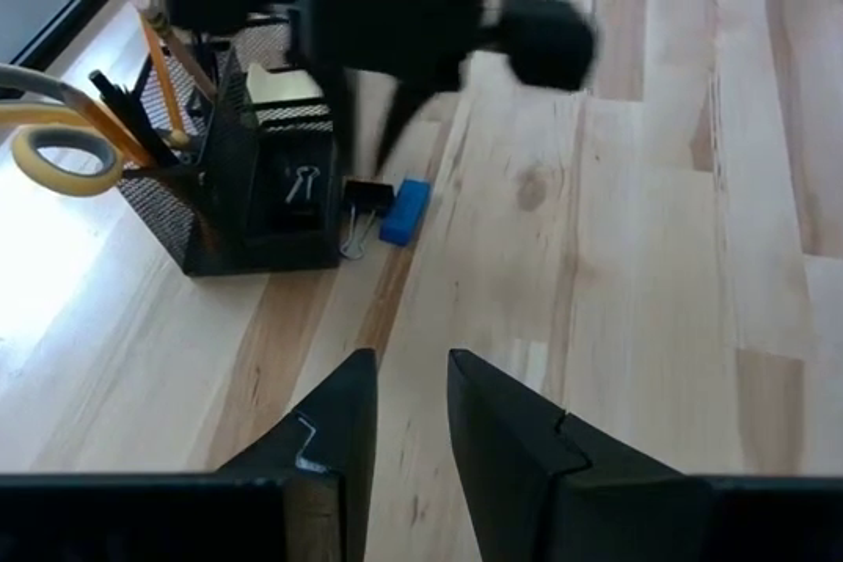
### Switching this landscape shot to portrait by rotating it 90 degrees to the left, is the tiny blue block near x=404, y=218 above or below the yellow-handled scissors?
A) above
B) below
A

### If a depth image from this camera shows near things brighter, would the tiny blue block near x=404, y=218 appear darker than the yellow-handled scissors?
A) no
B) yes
B

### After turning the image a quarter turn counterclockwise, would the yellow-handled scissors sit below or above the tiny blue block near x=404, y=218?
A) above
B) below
B

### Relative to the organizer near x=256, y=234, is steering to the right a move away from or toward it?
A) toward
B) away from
B

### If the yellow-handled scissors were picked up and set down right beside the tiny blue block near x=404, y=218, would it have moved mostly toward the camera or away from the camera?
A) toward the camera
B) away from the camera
B

